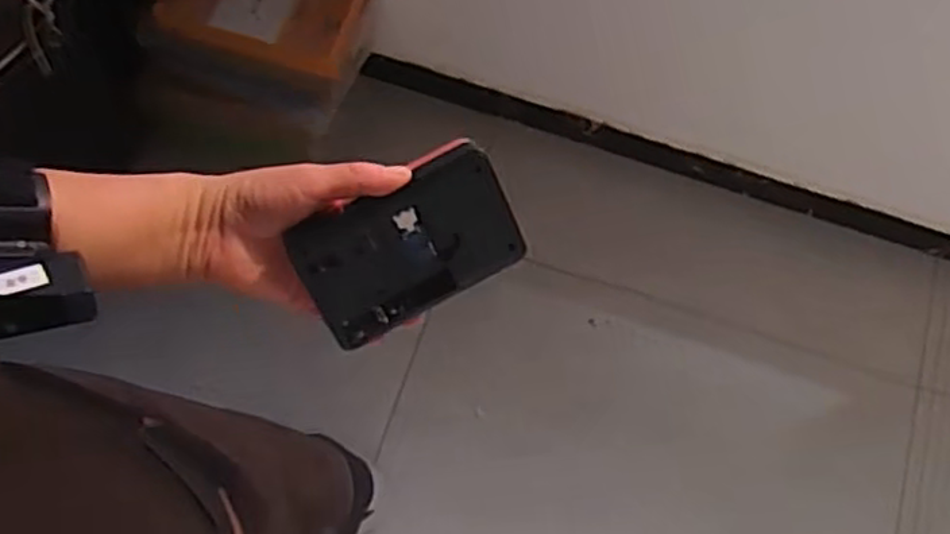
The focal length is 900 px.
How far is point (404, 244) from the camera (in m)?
0.478
